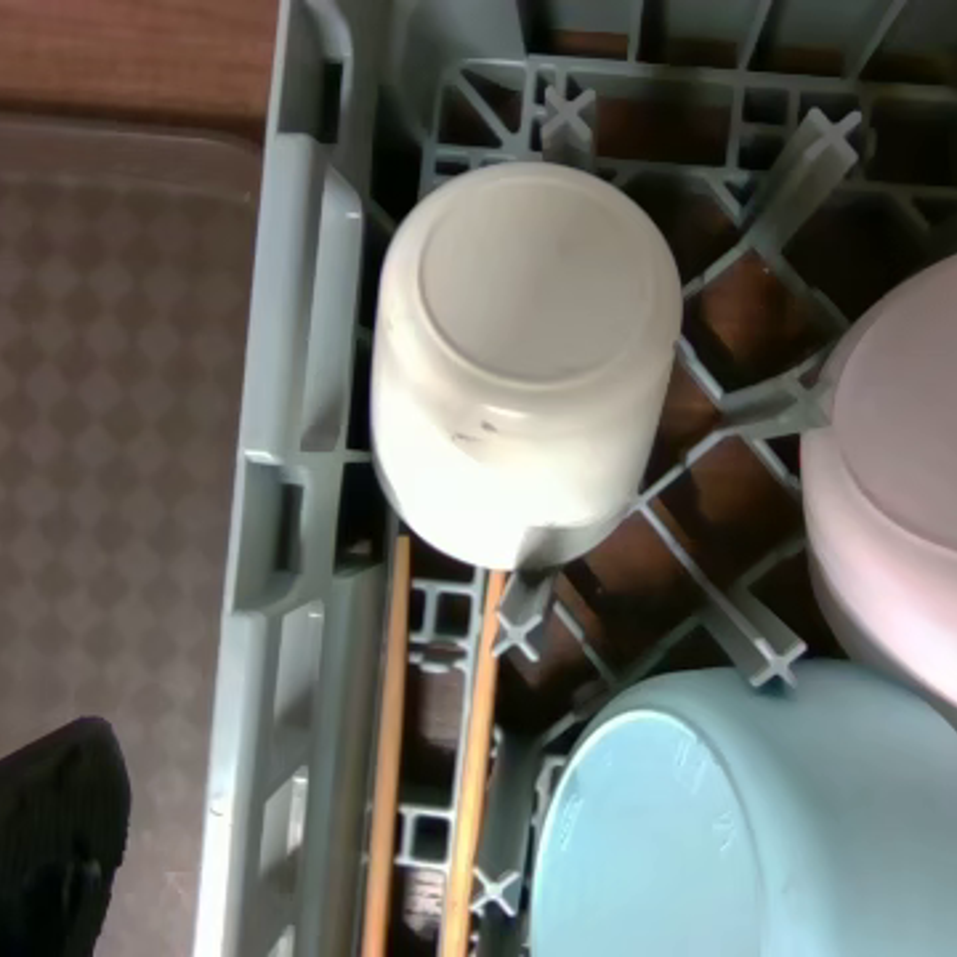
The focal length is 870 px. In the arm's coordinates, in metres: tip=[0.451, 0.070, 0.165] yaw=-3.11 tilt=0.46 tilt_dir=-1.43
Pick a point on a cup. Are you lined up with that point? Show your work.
Cup: at (511, 360)
Going straight down, the gripper lands at: (566, 608)
Offset right in the image: about -0.008 m
Offset up in the image: about 0.057 m
Image right, in the arm's axes = (cos(yaw), sin(yaw)) = (cos(-3.11), sin(-3.11)) = (-1.000, -0.032)
Image up, in the arm's axes = (-sin(yaw), cos(yaw)) = (0.032, -1.000)
Move = offset right * image right + offset up * image up = -0.008 * (-1.000, -0.032) + 0.057 * (0.032, -1.000) = (0.010, -0.057) m
Goal = tip + move = (0.451, 0.070) + (0.010, -0.057) = (0.461, 0.013) m
Distance to move = sqrt(0.010^2 + (-0.057)^2) = 0.058 m
Lined up (within 0.02 m)? 0.058 >= 0.02, so no
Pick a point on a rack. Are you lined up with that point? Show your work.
Rack: at (299, 532)
Going straight down, the gripper lands at: (566, 608)
Offset right in the image: about -0.058 m
Offset up in the image: about 0.024 m
Image right, in the arm's axes = (cos(yaw), sin(yaw)) = (cos(-3.11), sin(-3.11)) = (-1.000, -0.032)
Image up, in the arm's axes = (-sin(yaw), cos(yaw)) = (0.032, -1.000)
Move = offset right * image right + offset up * image up = -0.058 * (-1.000, -0.032) + 0.024 * (0.032, -1.000) = (0.059, -0.022) m
Goal = tip + move = (0.451, 0.070) + (0.059, -0.022) = (0.510, 0.048) m
Distance to move = sqrt(0.059^2 + (-0.022)^2) = 0.063 m
Lined up (within 0.02 m)? 0.063 >= 0.02, so no
